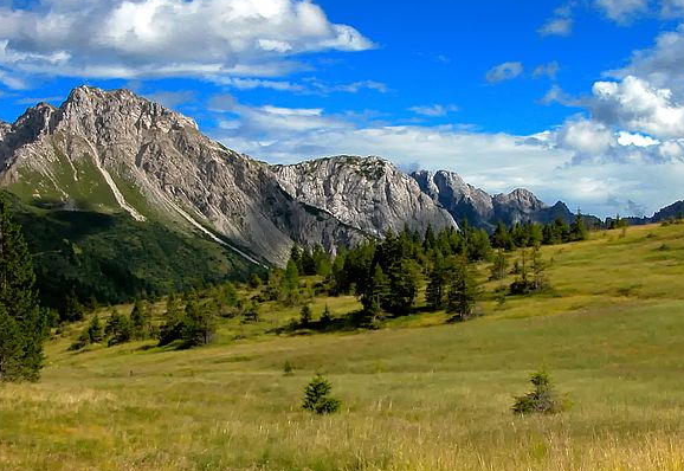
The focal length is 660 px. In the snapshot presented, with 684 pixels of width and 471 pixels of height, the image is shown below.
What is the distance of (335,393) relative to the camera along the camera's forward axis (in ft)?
112

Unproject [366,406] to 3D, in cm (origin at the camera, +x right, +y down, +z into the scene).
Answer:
(103, 694, 2694)

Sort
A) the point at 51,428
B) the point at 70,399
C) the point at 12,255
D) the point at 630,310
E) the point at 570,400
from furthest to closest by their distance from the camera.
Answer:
the point at 630,310 > the point at 12,255 > the point at 570,400 > the point at 70,399 > the point at 51,428

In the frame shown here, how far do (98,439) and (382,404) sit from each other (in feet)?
42.5

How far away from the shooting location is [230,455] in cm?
1327

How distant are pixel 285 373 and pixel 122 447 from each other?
119 feet

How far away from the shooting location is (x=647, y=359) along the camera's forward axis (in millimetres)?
43873

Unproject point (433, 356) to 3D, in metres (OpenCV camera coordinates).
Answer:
(7.87, 10.32, 55.83)

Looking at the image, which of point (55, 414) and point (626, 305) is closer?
point (55, 414)

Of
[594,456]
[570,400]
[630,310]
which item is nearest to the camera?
[594,456]

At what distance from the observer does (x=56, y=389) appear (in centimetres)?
2672

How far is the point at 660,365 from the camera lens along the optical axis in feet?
134

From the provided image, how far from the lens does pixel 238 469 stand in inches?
473

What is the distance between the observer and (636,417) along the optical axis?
17.4m

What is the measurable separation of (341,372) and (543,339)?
17.9 meters

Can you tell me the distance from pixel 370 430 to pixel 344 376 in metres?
32.1

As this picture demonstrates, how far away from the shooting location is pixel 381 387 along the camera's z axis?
36257 mm

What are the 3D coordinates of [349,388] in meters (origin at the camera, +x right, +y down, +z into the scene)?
(0.48, 8.41, 36.47)

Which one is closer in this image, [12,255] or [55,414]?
[55,414]

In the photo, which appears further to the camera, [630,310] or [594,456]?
[630,310]

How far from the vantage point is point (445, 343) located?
61.3 metres

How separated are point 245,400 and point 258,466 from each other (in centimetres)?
1523

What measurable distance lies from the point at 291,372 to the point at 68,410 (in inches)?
1304
